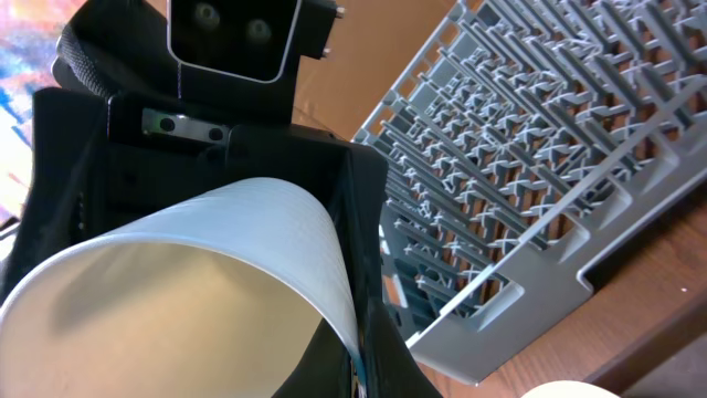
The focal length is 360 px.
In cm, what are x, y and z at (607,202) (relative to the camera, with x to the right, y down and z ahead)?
(19.8, 0.4, 27.4)

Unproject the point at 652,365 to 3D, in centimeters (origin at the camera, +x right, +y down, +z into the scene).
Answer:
(22.2, 12.3, 26.1)

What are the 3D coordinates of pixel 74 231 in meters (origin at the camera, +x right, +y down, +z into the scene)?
(-0.080, 0.010, 0.104)

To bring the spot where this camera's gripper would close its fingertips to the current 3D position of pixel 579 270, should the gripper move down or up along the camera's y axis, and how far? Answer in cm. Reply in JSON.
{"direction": "down", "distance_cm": 2.7}

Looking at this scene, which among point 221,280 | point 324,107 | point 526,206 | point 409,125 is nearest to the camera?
point 221,280

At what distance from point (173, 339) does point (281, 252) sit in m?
0.070

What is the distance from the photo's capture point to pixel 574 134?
389 millimetres

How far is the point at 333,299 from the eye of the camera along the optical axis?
7.9 cm

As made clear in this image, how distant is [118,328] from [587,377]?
33.9 cm

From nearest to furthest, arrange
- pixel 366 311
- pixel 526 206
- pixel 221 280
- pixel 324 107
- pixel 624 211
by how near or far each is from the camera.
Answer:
pixel 366 311 → pixel 221 280 → pixel 624 211 → pixel 526 206 → pixel 324 107

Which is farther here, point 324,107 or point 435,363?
point 324,107

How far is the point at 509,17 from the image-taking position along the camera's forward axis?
552 mm

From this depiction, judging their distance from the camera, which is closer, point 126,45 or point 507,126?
point 126,45

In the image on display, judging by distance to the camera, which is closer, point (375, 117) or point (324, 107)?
point (375, 117)

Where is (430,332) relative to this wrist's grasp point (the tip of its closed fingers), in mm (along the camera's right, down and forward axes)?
(73, 89, 232)

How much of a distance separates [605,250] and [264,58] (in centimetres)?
30.5

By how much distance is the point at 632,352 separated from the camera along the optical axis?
274 millimetres

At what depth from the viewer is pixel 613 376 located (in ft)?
0.905

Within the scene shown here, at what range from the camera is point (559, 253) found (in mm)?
293

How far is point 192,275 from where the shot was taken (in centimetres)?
12.5

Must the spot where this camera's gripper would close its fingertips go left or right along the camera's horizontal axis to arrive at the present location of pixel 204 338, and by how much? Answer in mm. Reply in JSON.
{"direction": "left", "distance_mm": 51}

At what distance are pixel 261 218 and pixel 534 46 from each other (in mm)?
490

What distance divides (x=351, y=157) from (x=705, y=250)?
0.298 m

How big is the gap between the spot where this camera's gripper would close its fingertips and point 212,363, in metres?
0.060

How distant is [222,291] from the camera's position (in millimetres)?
133

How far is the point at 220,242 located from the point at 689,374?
1.087 feet

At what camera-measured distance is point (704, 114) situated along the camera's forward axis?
0.804ft
